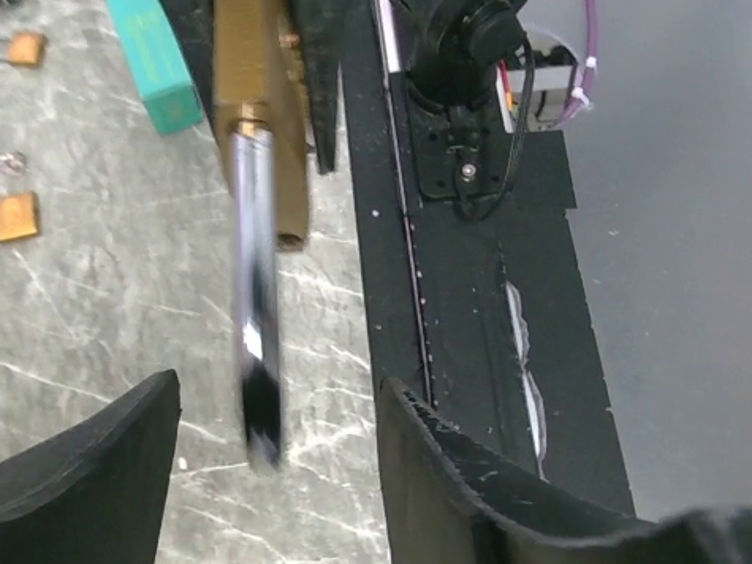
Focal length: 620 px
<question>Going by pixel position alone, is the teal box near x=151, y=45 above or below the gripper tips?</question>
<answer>Above</answer>
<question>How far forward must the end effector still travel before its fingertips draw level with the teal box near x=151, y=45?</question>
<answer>Around 37 centimeters</answer>
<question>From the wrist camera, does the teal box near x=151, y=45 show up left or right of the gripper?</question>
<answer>Left</answer>
